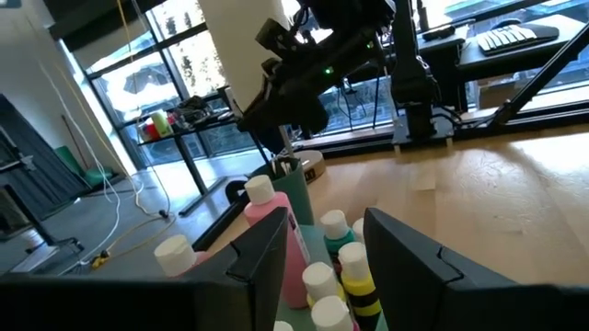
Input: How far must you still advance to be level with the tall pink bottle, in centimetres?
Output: 18.5 centimeters
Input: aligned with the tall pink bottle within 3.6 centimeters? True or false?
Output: false
